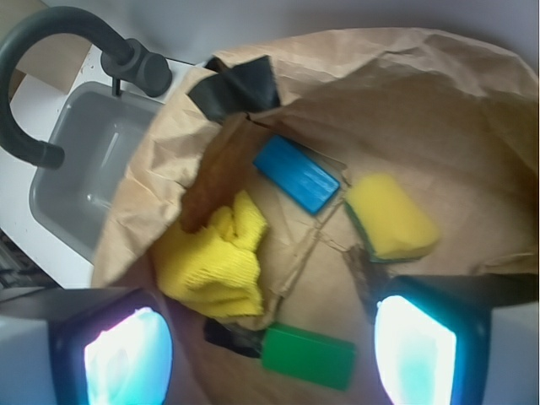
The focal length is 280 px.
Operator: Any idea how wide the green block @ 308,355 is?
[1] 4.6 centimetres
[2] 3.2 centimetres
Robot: 2
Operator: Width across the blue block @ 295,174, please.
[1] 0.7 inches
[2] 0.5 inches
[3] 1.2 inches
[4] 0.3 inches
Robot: 3
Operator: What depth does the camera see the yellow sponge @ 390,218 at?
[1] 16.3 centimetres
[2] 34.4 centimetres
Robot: 1
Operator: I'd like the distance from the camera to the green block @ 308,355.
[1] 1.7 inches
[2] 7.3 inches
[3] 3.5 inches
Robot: 2
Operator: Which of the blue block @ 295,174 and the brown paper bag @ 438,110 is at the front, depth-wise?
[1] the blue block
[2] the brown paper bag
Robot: 2
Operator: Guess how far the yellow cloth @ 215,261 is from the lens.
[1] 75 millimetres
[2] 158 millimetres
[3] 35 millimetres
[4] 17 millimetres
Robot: 2
